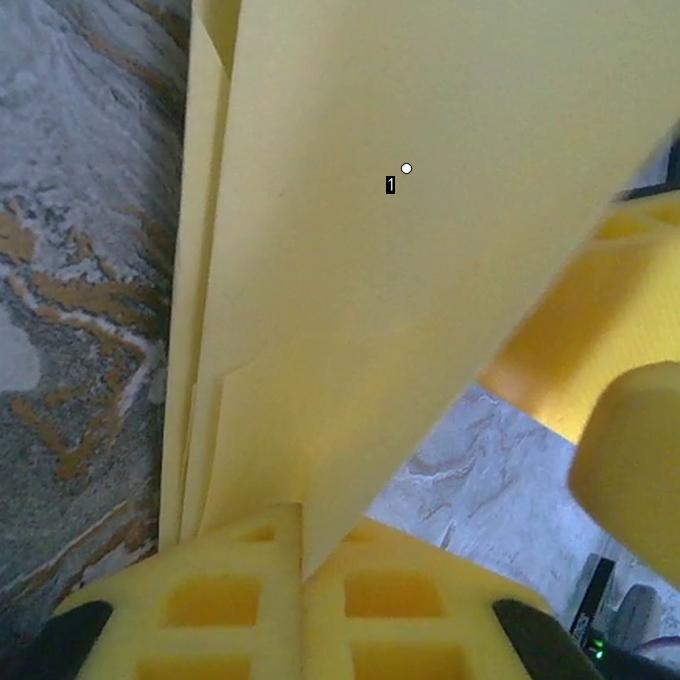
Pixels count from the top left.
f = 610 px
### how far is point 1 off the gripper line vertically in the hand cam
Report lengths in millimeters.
up 55

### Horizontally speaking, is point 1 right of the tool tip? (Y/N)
Y

